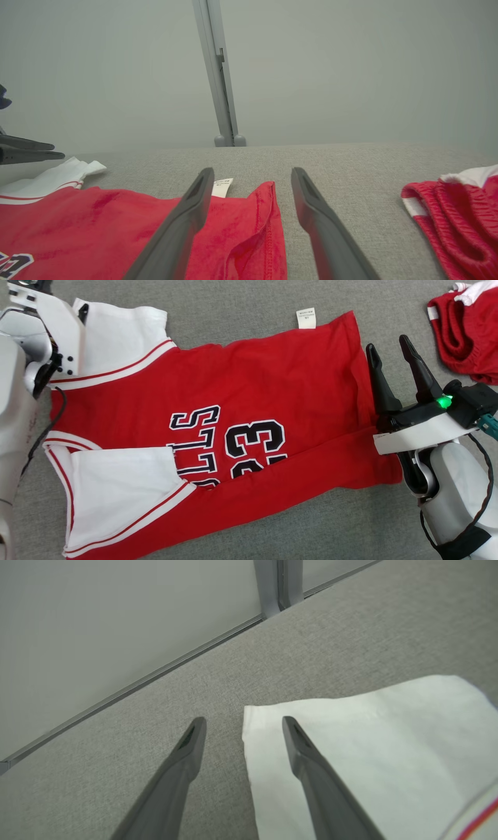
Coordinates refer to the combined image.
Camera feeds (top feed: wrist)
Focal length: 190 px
Operator: Compute the depth of the surface at (x=226, y=47) in camera coordinates.
a: 914 millimeters
b: 514 millimeters
Robot: b
Operator: Length of the straight line joining the grey post @ (x=220, y=77) and the red hem @ (x=268, y=217)?
a: 505 millimeters
b: 998 millimeters
Robot: a
Operator: How far does the grey post @ (x=220, y=77) lie from the point of view of this shot?
a: 1726 millimeters
b: 822 millimeters
c: 567 millimeters
d: 1191 millimeters
Robot: c
Operator: For this image, is the red hem @ (x=268, y=217) less than 200 millimeters away from the camera?
a: No
b: Yes
Robot: b
Operator: Need depth of the surface at (x=422, y=169) from the camera.
a: 1863 millimeters
b: 461 millimeters
c: 927 millimeters
d: 229 millimeters
Robot: d
Operator: Check whether the distance from the camera to the surface at (x=430, y=87) exceeds 250 millimeters.
a: Yes
b: No
Robot: a
Operator: What's farther from the viewpoint: the surface at (x=154, y=197) or the surface at (x=144, y=141)?
a: the surface at (x=144, y=141)
b: the surface at (x=154, y=197)
Robot: a
Operator: I'm checking: the surface at (x=405, y=74) further than 300 millimeters from the camera?
a: Yes
b: No
Robot: a
